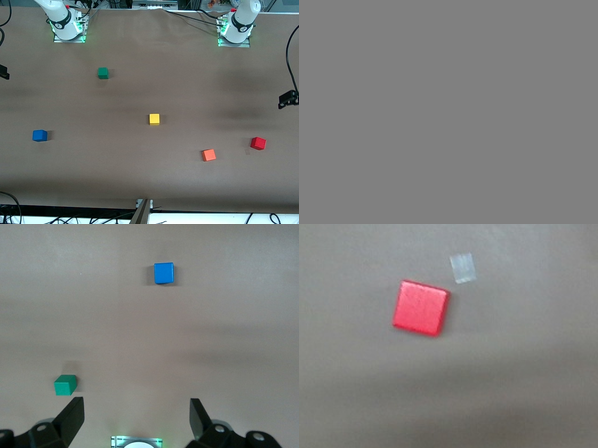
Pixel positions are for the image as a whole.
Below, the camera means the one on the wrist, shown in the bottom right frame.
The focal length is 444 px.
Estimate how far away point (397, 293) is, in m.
0.498
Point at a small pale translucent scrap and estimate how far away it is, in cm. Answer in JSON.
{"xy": [462, 266], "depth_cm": 49.7}
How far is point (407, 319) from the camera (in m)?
0.454
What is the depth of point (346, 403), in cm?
50.7
